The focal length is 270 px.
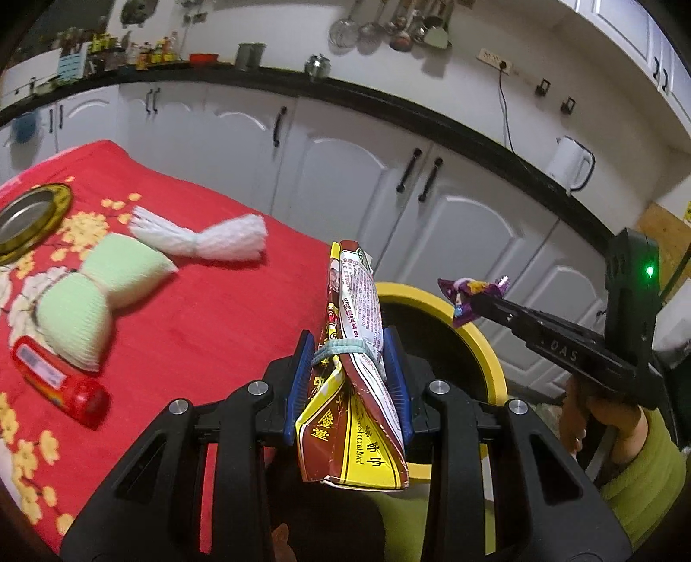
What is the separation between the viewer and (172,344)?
0.160 m

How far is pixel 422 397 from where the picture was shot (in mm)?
76

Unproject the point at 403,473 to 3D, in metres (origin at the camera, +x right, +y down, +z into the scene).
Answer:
(0.017, 0.059, 0.062)

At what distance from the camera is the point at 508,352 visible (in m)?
0.805

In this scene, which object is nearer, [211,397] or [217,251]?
[211,397]

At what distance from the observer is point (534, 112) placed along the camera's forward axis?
2.503ft

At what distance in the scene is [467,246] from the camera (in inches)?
26.60

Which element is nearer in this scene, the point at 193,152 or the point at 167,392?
the point at 167,392

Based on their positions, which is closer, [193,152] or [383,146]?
[383,146]

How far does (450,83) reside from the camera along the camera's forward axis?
86.1 centimetres

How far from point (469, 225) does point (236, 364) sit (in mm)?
653

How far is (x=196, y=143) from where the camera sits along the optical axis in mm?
812

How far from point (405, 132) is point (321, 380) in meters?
0.646

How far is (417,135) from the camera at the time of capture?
1.888ft

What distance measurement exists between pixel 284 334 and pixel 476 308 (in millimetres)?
160

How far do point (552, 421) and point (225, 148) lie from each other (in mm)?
1555

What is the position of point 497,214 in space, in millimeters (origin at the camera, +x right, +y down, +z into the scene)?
(394, -158, 597)
